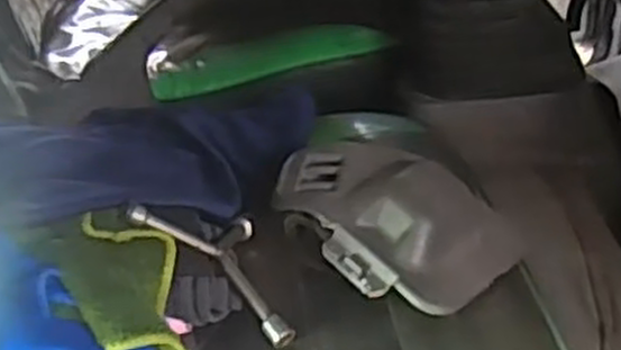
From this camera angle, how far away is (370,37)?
101.5 centimetres

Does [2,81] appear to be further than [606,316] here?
Yes

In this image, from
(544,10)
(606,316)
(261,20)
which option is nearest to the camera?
(606,316)

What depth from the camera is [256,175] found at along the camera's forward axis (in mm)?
707

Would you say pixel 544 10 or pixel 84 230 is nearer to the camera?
pixel 84 230

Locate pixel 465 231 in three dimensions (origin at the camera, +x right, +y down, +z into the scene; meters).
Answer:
(0.103, 0.037, 0.586)

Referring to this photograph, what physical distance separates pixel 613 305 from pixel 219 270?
1.098 feet

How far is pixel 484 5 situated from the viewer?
2.710 feet

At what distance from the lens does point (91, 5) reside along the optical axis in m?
1.26

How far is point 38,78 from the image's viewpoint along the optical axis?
96.4 cm

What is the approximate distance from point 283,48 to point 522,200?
1.115ft

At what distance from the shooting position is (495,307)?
0.58 metres

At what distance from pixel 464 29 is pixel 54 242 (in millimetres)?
451

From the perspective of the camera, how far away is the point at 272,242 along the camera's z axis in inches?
25.60

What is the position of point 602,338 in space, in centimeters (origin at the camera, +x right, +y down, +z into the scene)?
(22.8, 12.7, 69.0)

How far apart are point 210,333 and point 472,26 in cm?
40.1

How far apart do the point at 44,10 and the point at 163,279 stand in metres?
0.69

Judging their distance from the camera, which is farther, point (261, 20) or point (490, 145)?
point (261, 20)

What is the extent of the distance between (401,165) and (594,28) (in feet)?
3.83

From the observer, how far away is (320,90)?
0.91 meters

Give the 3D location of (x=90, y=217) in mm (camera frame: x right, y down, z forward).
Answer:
(-138, 27, 546)

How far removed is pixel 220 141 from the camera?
0.73m

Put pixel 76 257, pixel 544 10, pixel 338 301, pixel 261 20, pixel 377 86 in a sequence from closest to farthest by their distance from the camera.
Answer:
pixel 76 257 → pixel 338 301 → pixel 544 10 → pixel 377 86 → pixel 261 20
